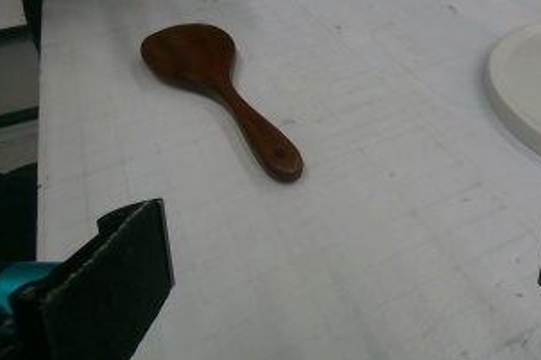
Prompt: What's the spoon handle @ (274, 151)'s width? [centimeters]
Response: Roughly 1.9 cm.

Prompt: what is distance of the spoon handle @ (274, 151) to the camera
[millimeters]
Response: Roughly 233 mm.

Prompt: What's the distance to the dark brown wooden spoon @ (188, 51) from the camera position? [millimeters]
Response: Roughly 316 mm.

